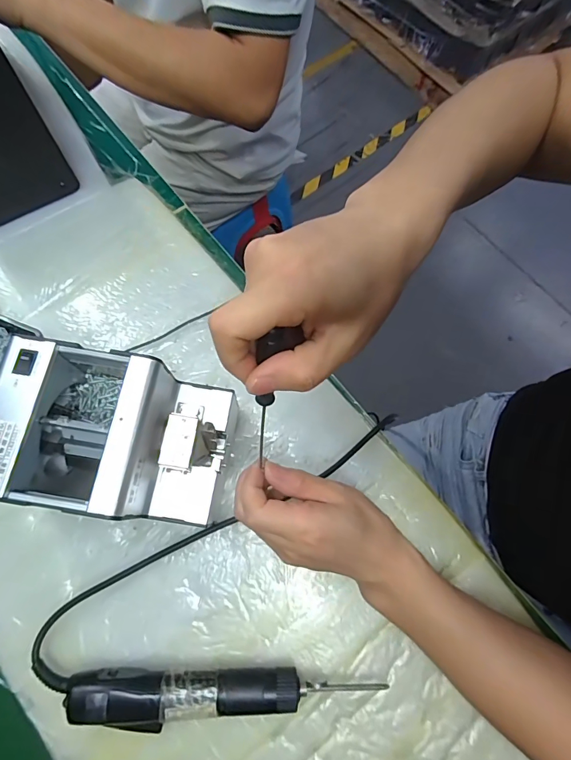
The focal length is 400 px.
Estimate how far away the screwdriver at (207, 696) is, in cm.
35.7
